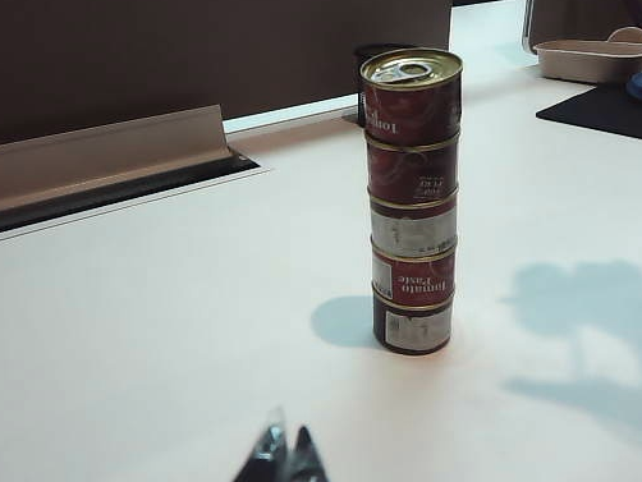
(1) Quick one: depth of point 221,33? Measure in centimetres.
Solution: 72.1
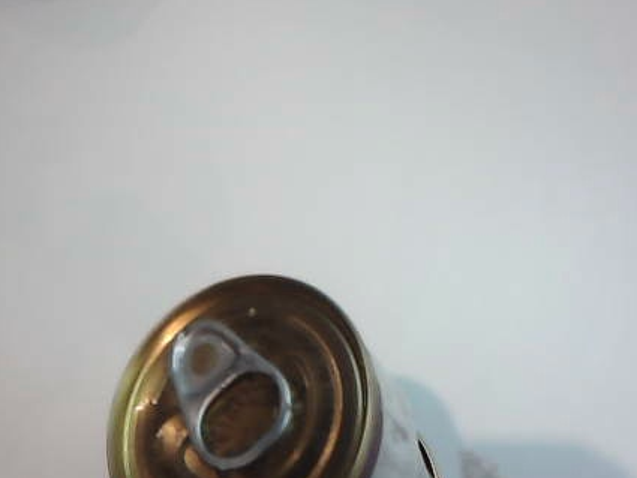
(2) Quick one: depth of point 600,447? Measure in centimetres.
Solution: 27.9
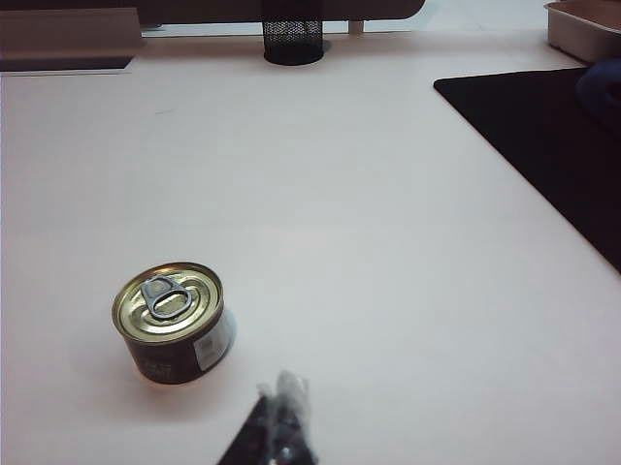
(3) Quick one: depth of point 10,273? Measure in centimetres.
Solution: 29.2
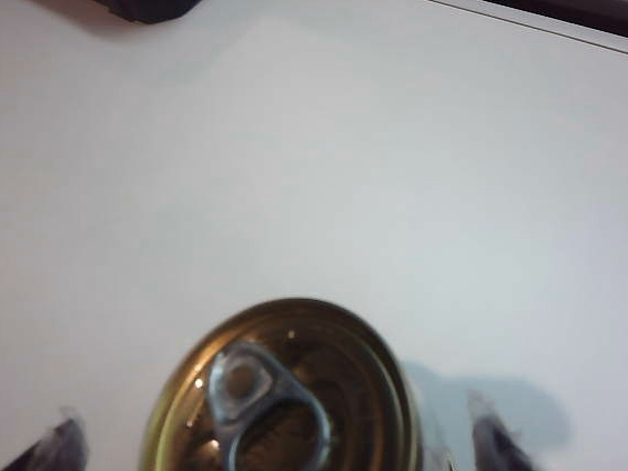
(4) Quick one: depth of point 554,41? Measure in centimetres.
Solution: 36.8
